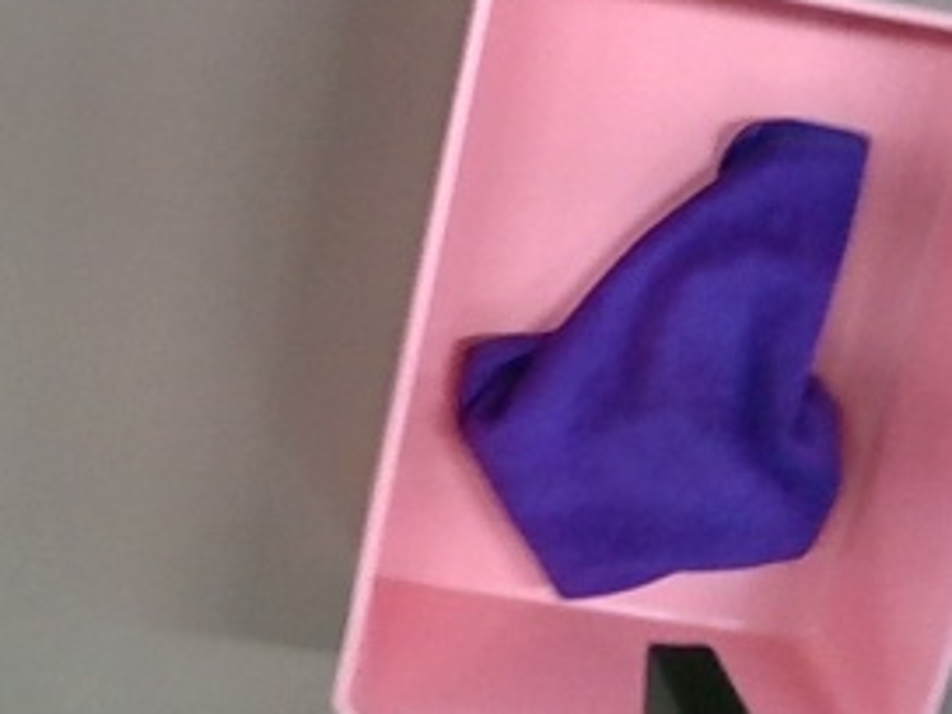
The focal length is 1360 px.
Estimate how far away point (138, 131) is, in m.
0.579
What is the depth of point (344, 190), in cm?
58.9
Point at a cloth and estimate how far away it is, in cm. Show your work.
Pixel: (656, 435)
Edges: (474, 340), (808, 369)
Size in the image = √((808 − 474)² + (369 − 340)²) = 335 px
True size ≈ 14.7 cm
Distance from the camera = focal length × true size ÷ size in the image = 1360 × 14.7 ÷ 335 = 59.7 cm
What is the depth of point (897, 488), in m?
0.599
